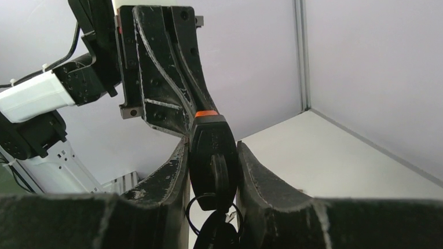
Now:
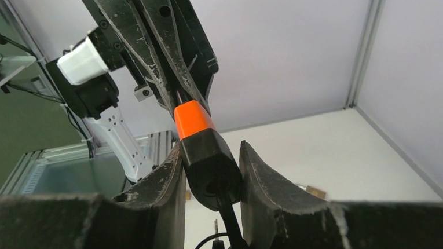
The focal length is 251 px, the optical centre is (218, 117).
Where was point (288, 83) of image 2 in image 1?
[244, 98]
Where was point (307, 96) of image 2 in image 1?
[265, 108]
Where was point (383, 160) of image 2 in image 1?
[349, 148]
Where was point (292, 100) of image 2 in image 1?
[251, 115]
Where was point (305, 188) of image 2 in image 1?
hidden
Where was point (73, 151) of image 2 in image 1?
hidden
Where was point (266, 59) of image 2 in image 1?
[217, 79]
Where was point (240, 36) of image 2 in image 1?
hidden
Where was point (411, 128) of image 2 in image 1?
[363, 112]
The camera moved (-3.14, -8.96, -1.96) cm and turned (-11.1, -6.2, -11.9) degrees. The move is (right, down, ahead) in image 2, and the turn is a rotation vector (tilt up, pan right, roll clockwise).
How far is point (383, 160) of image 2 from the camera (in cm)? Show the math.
In image 1: (349, 148)
Lens distortion: small
Without the rotation = (349, 148) rotated by (11.1, 6.2, 11.9) degrees = (378, 130)
Parallax in y = 130 - 160 = -30 px
Pixels from centre = 130 - 117 = 13 px
Depth = (focal length * move down - pixels from centre * move ahead) / parallax = (251 * (-8.96) - 13 * (-1.96)) / (-30) = (-2248.96 - (-25.48)) / (-30) = -2223.48 / (-30) = 74.1 cm
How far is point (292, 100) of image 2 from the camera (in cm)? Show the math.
In image 1: (251, 115)
Lens distortion: small
Without the rotation = (251, 115) rotated by (11.1, 6.2, 11.9) degrees = (285, 76)
Parallax in y = 76 - 100 = -24 px
Pixels from centre = 76 - 117 = -41 px
Depth = (focal length * move down - pixels from centre * move ahead) / parallax = (251 * (-8.96) - (-41) * (-1.96)) / (-24) = (-2248.96 - 80.36) / (-24) = -2329.32 / (-24) = 97.1 cm
